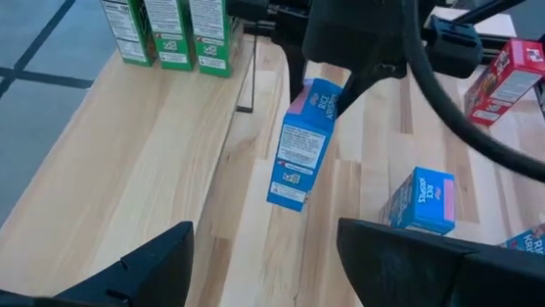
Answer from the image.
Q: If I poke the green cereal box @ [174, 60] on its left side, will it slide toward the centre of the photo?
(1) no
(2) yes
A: (2)
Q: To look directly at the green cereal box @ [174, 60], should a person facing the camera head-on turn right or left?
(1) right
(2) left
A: (1)
